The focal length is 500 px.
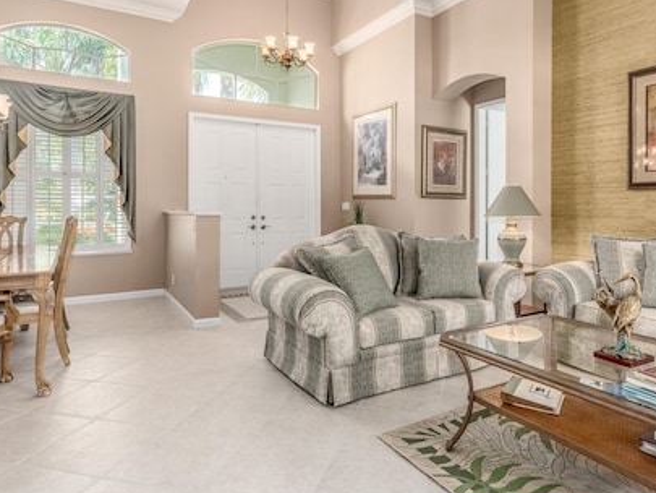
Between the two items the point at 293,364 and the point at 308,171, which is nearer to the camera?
the point at 293,364

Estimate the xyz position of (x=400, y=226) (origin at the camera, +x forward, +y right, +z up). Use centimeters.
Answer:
(581, 86, 25)

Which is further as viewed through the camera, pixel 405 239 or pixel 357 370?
pixel 405 239

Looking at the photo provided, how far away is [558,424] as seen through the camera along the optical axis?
2.07 m

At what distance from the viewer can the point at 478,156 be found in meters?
5.91

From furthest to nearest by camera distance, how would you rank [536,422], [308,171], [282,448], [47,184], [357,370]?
[308,171]
[47,184]
[357,370]
[282,448]
[536,422]

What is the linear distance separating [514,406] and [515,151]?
297 cm

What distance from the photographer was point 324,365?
2937mm

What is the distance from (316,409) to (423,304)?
3.17 feet

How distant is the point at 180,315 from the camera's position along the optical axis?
5.22m

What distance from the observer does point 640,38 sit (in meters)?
3.78

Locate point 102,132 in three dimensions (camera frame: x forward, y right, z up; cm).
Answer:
(583, -256, 132)

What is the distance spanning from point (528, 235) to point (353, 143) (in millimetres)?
2935

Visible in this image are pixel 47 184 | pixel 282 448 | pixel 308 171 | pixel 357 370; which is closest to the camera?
pixel 282 448

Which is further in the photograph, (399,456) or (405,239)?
(405,239)

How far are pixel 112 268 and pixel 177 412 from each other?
138 inches

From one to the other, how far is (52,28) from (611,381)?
627cm

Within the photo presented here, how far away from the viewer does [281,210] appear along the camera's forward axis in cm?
686

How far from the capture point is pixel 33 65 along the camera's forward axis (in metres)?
5.49

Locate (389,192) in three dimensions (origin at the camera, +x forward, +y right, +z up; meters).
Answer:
(6.01, 0.76, 0.67)

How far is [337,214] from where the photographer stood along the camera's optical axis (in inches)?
281

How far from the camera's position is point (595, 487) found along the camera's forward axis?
211 cm

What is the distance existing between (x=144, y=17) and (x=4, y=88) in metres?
1.71
